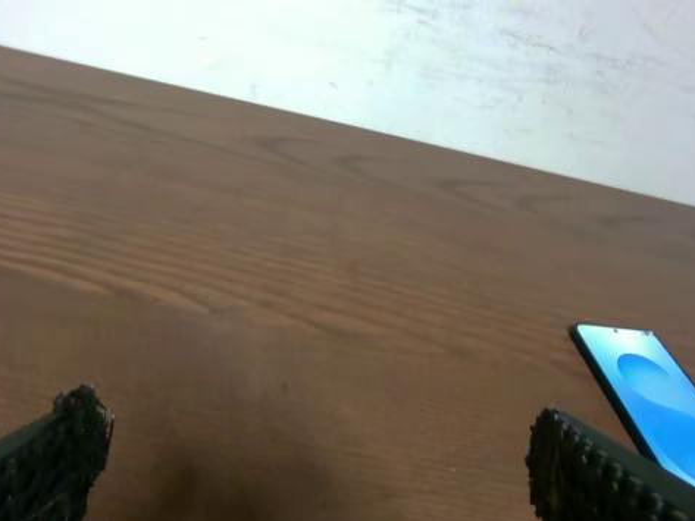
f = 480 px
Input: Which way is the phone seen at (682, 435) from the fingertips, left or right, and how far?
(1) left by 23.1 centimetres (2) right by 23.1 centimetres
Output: (2)
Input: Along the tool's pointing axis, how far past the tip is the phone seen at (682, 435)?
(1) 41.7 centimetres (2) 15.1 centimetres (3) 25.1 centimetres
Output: (2)
